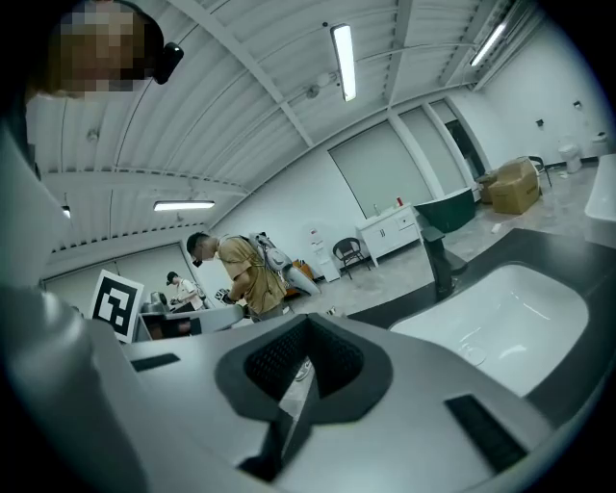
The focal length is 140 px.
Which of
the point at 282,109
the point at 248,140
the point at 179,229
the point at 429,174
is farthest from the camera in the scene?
the point at 179,229

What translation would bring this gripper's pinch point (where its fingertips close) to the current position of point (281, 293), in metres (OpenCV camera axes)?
(-0.195, 0.311, 0.920)

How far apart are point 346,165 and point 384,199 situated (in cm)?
108.3

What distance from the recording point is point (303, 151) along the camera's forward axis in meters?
2.697

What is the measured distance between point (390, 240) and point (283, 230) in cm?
224.7

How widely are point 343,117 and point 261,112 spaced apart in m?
1.711

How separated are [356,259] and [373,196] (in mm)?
1361

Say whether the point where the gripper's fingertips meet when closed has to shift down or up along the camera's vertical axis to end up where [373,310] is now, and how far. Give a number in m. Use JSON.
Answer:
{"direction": "down", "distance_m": 0.160}

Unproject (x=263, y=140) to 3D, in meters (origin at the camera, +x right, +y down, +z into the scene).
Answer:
(-0.773, -1.754, 2.094)

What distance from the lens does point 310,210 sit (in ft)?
10.083

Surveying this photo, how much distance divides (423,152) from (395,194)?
1110 millimetres

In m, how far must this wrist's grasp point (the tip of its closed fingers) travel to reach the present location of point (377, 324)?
0.362

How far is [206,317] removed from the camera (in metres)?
0.136

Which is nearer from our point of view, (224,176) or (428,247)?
(428,247)

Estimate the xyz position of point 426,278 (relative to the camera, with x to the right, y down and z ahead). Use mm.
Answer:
(1375, 409, 1399)

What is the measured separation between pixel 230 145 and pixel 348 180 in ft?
7.480

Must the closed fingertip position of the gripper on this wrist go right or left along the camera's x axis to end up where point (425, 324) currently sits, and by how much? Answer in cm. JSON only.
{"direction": "right", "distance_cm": 29.4}

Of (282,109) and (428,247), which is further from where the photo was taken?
(282,109)

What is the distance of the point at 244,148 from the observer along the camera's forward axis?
206.9 cm

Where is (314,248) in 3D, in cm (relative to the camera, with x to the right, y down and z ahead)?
(10.6, 10.4, 290.7)

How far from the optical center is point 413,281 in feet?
4.950

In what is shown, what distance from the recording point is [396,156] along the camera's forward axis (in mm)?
2504

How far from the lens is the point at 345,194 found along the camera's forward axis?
2829 millimetres

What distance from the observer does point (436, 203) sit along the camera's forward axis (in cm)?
186.3

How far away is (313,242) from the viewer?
2903 mm

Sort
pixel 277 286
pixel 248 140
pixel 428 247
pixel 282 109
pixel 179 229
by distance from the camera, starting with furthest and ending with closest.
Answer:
pixel 179 229, pixel 248 140, pixel 282 109, pixel 277 286, pixel 428 247

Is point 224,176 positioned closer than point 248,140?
No
